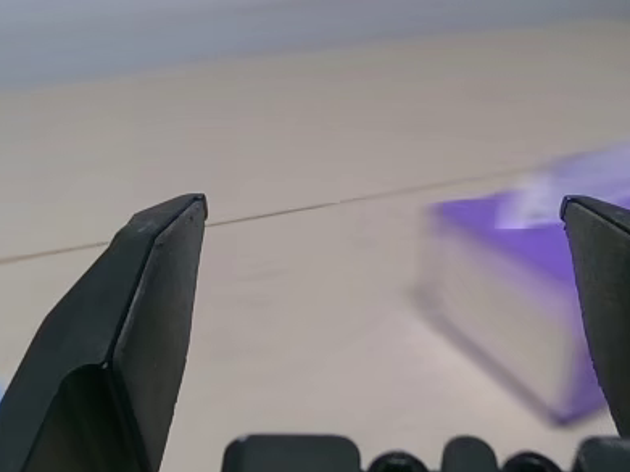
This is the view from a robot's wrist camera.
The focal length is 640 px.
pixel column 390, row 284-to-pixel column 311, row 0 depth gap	83.6 cm.
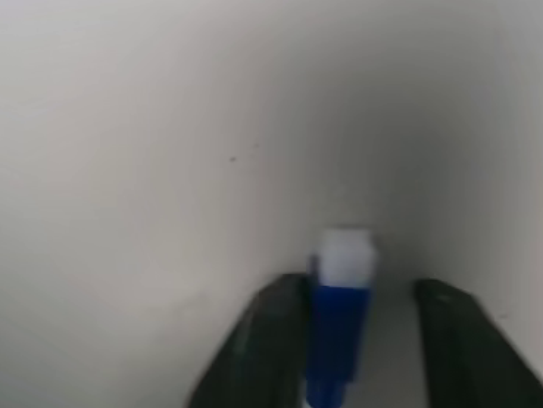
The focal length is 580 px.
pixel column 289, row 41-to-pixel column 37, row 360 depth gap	3.1 cm.
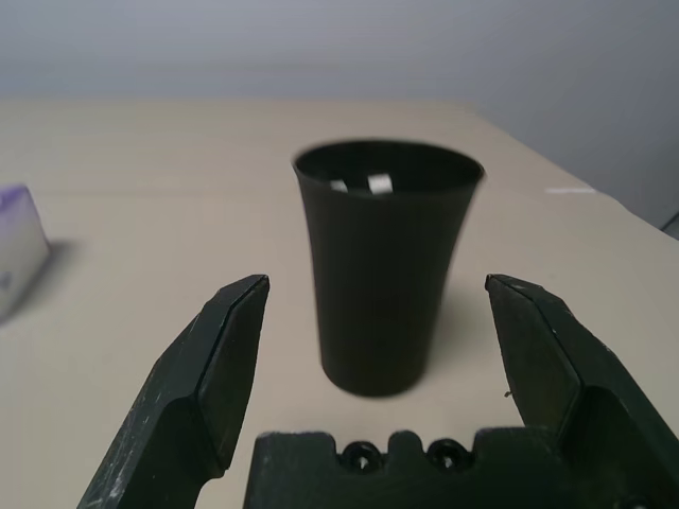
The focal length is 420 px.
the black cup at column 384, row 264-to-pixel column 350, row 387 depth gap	4.5 cm.
